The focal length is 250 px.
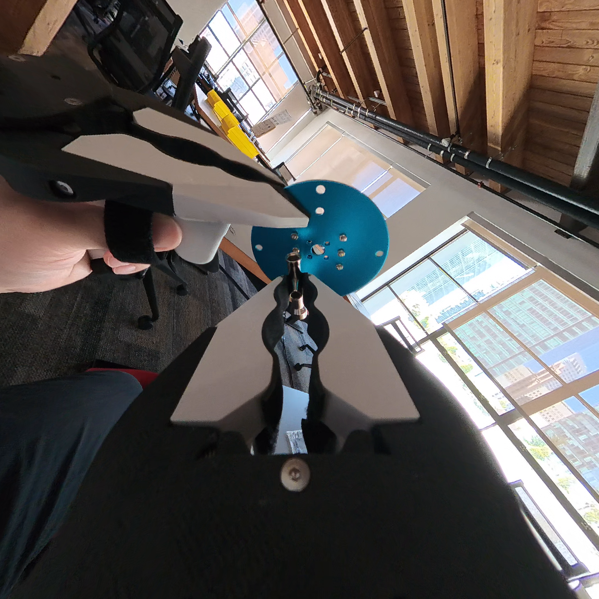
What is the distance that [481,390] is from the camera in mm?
3107

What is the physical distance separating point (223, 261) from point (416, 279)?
10.796 ft

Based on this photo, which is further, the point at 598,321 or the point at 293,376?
the point at 598,321

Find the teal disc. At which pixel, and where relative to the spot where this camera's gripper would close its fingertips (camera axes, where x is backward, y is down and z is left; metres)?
(340,240), offset (0.012, -0.020, -0.024)

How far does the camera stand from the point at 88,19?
302.3cm

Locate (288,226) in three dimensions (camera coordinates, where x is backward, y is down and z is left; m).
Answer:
(-0.130, -0.038, 0.006)

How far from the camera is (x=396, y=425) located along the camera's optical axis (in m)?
0.063

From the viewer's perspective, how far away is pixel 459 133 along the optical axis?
3565 mm

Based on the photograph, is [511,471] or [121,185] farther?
[511,471]

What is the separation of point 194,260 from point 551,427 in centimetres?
394.7

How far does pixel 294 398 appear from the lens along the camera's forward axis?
0.525 meters

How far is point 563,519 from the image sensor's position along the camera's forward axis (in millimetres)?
2370

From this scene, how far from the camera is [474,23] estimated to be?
8.850 ft

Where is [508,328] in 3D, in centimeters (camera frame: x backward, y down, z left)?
(-321.6, 36.5, -268.1)

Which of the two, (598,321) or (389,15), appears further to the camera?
(389,15)

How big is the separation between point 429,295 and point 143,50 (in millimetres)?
4248

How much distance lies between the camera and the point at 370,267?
0.154 metres

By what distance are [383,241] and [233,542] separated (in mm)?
135
